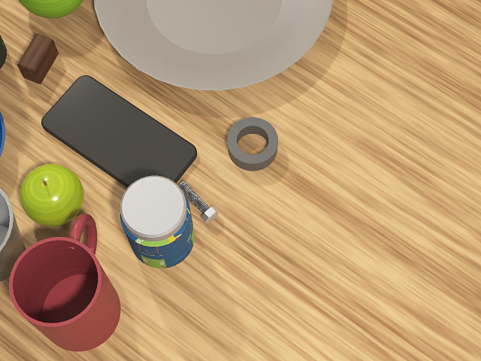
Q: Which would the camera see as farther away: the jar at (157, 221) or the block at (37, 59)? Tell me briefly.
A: The block sits farther back.
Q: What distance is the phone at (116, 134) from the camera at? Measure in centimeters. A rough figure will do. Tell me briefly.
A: I'd say 83 cm.
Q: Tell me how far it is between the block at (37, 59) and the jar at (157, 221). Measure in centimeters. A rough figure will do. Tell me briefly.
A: I get 25 cm.
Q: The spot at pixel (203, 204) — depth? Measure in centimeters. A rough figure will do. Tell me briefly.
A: Roughly 80 cm.
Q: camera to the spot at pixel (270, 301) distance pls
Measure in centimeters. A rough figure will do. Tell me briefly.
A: About 78 cm.
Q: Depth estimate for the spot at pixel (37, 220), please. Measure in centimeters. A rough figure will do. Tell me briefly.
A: About 77 cm from the camera.
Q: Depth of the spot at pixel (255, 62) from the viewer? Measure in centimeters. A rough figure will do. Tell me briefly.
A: Roughly 86 cm.
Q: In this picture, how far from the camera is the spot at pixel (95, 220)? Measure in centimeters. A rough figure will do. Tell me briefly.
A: I'd estimate 81 cm.
